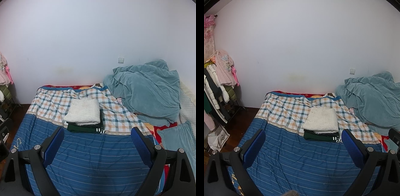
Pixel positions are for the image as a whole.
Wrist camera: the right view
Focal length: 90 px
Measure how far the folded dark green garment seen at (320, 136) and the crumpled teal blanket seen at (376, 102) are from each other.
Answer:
Estimated: 84.1 centimetres.
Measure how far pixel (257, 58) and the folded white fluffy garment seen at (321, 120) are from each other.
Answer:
Estimated: 150.9 centimetres.
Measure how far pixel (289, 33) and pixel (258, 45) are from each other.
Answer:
Estimated: 58.5 centimetres.
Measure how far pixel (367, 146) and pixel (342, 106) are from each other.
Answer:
Estimated: 70.3 centimetres.
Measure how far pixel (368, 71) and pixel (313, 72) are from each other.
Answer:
Estimated: 100.2 centimetres.
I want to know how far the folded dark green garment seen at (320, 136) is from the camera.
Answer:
Its depth is about 92.7 centimetres.
